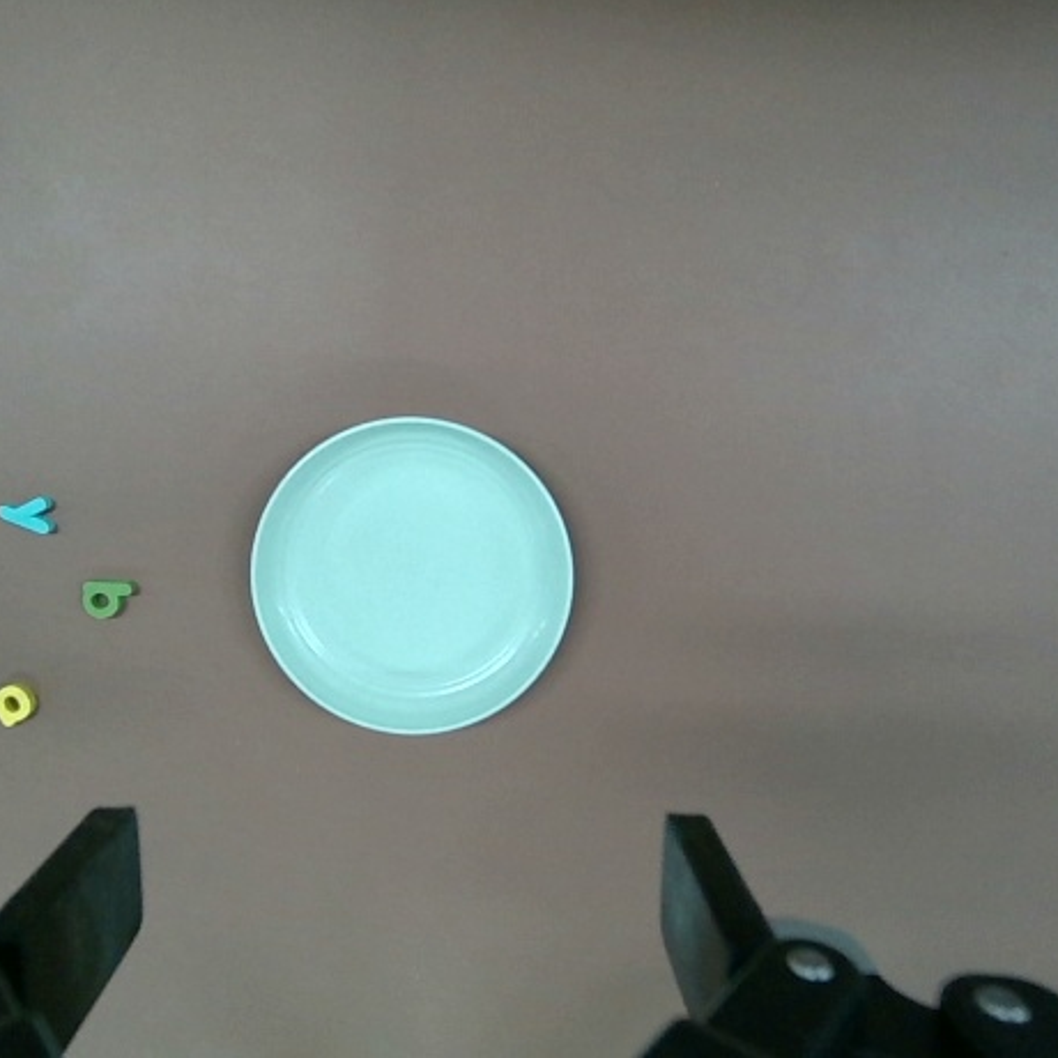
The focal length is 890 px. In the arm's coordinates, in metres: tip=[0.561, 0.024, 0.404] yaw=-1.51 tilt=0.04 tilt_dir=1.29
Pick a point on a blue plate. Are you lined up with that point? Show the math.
Blue plate: at (412, 569)
Where the gripper would land: (470, 540)
Gap right in the image ≈ -0.037 m
Gap up in the image ≈ -0.019 m
Image right, in the arm's axes = (cos(yaw), sin(yaw)) = (cos(-1.51), sin(-1.51)) = (0.061, -0.998)
Image up, in the arm's axes = (-sin(yaw), cos(yaw)) = (0.998, 0.061)
Move = gap right × image right + gap up × image up = -0.037 × (0.061, -0.998) + (-0.019) × (0.998, 0.061) = (-0.021, 0.036) m
Goal = tip + move = (0.561, 0.024) + (-0.021, 0.036) = (0.540, 0.060) m
Length of the move = √((-0.021)² + 0.036²) = 0.042 m
Lined up (within 0.02 m)? 0.042 ≥ 0.02, so no
